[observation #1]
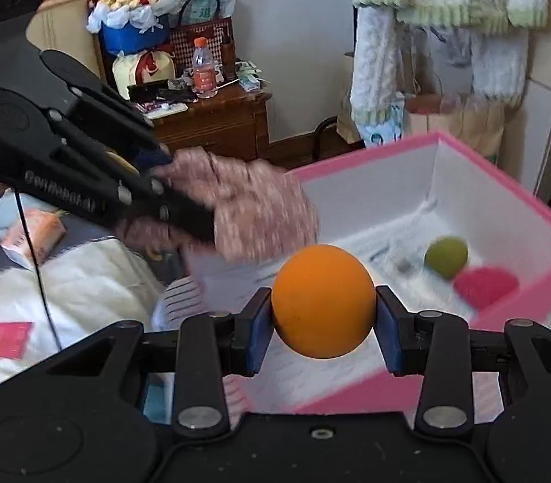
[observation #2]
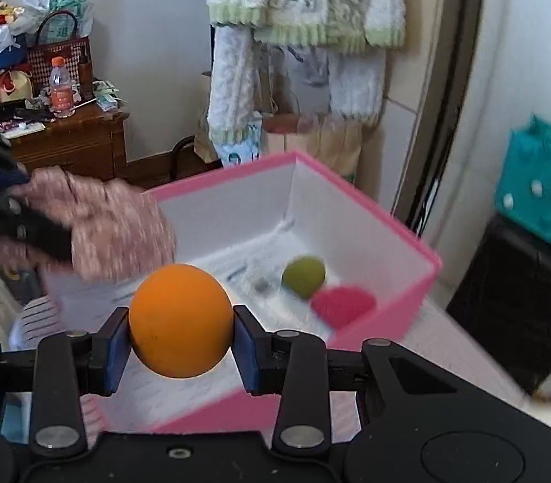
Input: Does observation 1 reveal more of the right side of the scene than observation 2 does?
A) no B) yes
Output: A
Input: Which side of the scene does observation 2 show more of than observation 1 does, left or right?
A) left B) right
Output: B
